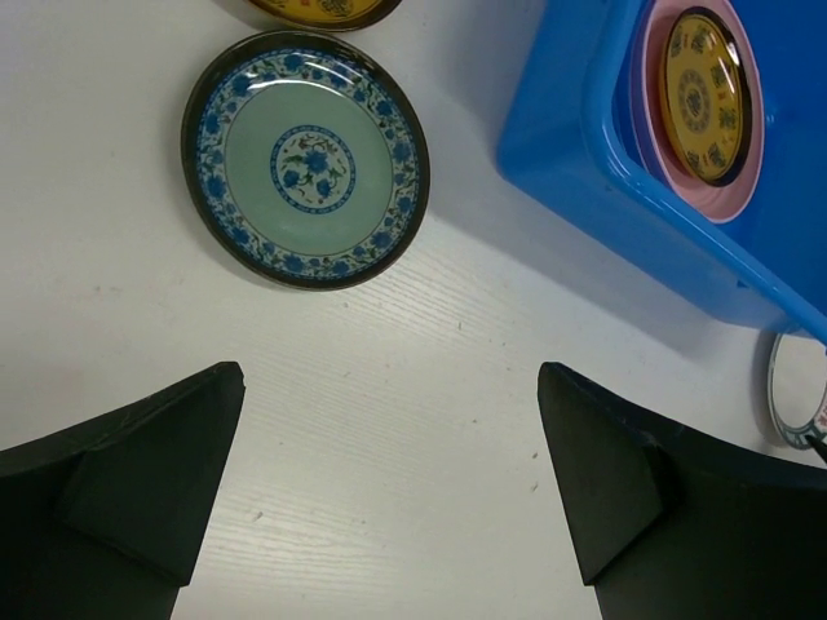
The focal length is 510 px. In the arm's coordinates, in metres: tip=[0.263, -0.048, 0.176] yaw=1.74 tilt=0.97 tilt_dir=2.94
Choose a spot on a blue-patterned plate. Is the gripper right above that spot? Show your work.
Blue-patterned plate: at (305, 151)
Where the gripper would land: (269, 340)
Offset right in the image: about 0.021 m
Offset up in the image: about 0.115 m
Image right, in the arm's axes = (cos(yaw), sin(yaw)) = (cos(1.74), sin(1.74)) = (-0.168, 0.986)
Image up, in the arm's axes = (-sin(yaw), cos(yaw)) = (-0.986, -0.168)
Move = offset right * image right + offset up * image up = 0.021 * (-0.168, 0.986) + 0.115 * (-0.986, -0.168) = (-0.117, 0.001) m
Target = tip + move = (0.263, -0.048) + (-0.117, 0.001) = (0.146, -0.047) m
Length of the move = sqrt((-0.117)^2 + 0.001^2) = 0.117 m
Lined up (within 0.02 m)? 0.117 >= 0.02, so no
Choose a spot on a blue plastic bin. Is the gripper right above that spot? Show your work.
Blue plastic bin: at (753, 270)
Where the gripper would land: (269, 340)
Offset right in the image: about 0.281 m
Offset up in the image: about 0.043 m
Image right, in the arm's axes = (cos(yaw), sin(yaw)) = (cos(1.74), sin(1.74)) = (-0.168, 0.986)
Image up, in the arm's axes = (-sin(yaw), cos(yaw)) = (-0.986, -0.168)
Move = offset right * image right + offset up * image up = 0.281 * (-0.168, 0.986) + 0.043 * (-0.986, -0.168) = (-0.090, 0.270) m
Target = tip + move = (0.263, -0.048) + (-0.090, 0.270) = (0.173, 0.222) m
Length of the move = sqrt((-0.090)^2 + 0.270^2) = 0.285 m
Lined up (within 0.02 m)? 0.285 >= 0.02, so no
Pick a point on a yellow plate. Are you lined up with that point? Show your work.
Yellow plate: at (704, 91)
Where the gripper would land: (269, 340)
Offset right in the image: about 0.364 m
Offset up in the image: about 0.209 m
Image right, in the arm's axes = (cos(yaw), sin(yaw)) = (cos(1.74), sin(1.74)) = (-0.168, 0.986)
Image up, in the arm's axes = (-sin(yaw), cos(yaw)) = (-0.986, -0.168)
Move = offset right * image right + offset up * image up = 0.364 * (-0.168, 0.986) + 0.209 * (-0.986, -0.168) = (-0.267, 0.324) m
Target = tip + move = (0.263, -0.048) + (-0.267, 0.324) = (-0.004, 0.276) m
Length of the move = sqrt((-0.267)^2 + 0.324^2) = 0.420 m
Lined up (within 0.02 m)? 0.420 >= 0.02, so no
